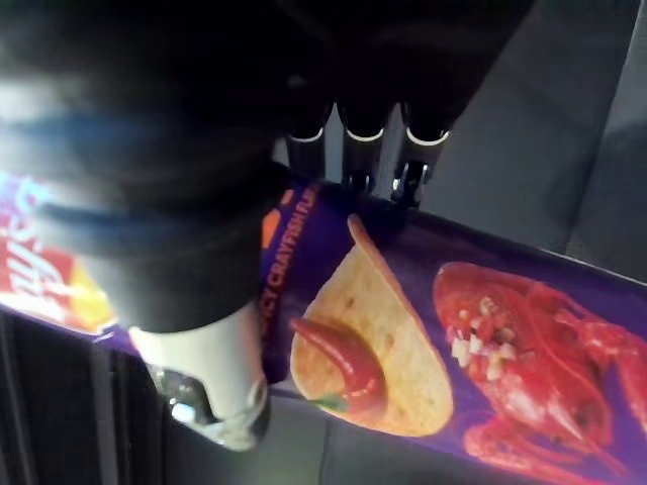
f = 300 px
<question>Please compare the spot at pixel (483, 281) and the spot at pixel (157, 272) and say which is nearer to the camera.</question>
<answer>That's the spot at pixel (157, 272).</answer>
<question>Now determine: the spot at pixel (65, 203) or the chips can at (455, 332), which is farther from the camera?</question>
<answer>I'd go with the chips can at (455, 332).</answer>
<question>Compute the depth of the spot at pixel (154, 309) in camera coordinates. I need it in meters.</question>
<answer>The camera is 0.061 meters from the spot at pixel (154, 309).</answer>
